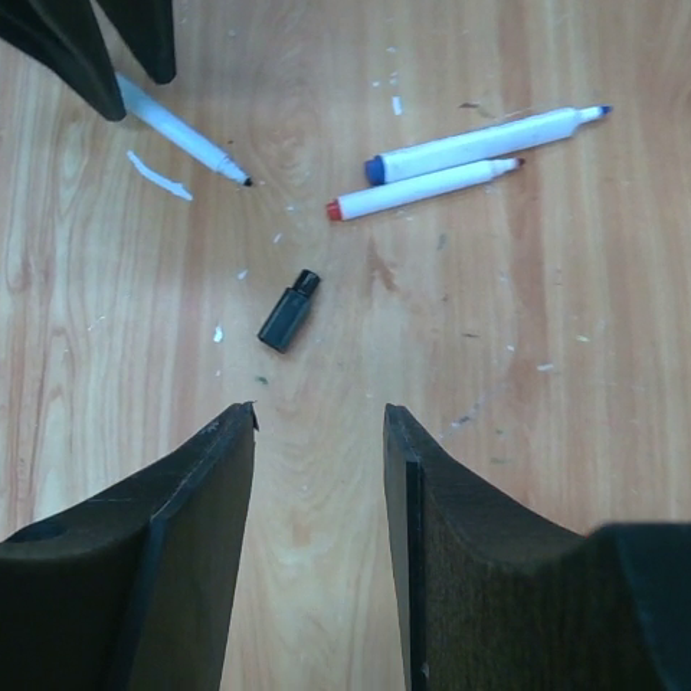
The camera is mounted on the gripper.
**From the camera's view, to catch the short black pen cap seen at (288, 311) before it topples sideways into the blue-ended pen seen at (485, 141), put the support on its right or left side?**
Right

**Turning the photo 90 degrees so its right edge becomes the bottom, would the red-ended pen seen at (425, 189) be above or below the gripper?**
Below

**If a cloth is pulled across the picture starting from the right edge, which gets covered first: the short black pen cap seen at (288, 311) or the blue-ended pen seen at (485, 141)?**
The blue-ended pen

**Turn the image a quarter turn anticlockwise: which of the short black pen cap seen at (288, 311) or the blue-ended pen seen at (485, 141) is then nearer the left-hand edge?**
The blue-ended pen

